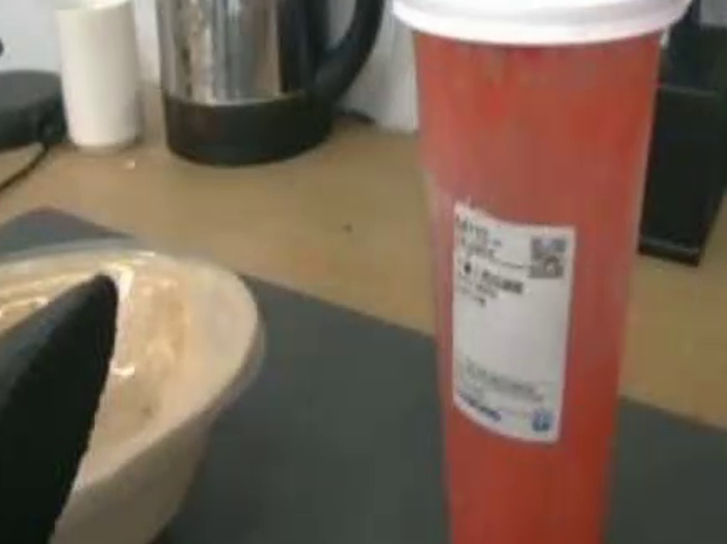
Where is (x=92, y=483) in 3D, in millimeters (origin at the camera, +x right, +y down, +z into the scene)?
(-89, 52, 268)

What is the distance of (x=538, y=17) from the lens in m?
0.21

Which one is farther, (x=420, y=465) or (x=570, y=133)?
(x=420, y=465)

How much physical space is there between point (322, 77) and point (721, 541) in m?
0.45

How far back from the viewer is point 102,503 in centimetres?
27.6

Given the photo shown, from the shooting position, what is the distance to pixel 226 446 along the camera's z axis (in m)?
0.40

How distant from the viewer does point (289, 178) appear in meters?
0.67

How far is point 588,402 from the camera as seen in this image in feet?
0.88

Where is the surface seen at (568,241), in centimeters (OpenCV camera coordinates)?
(6.2, -0.7, 24.3)

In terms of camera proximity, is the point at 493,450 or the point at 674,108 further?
the point at 674,108

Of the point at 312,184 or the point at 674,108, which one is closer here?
the point at 674,108

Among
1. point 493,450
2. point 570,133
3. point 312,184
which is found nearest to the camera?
point 570,133

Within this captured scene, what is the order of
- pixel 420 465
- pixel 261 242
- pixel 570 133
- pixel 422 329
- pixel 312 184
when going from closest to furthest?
pixel 570 133 → pixel 420 465 → pixel 422 329 → pixel 261 242 → pixel 312 184

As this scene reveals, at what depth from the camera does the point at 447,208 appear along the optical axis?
0.26m

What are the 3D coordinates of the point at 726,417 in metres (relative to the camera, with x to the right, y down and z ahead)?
(0.181, 0.054, 0.400)

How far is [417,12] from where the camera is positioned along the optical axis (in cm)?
23.8

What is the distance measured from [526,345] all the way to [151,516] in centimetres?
16.0

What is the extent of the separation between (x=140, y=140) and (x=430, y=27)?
1.879 ft

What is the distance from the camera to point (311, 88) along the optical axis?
69.6 centimetres

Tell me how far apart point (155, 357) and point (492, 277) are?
18.4cm

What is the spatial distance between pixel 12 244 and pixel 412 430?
0.34m

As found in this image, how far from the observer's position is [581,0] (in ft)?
0.70

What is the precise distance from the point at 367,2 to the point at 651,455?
387mm
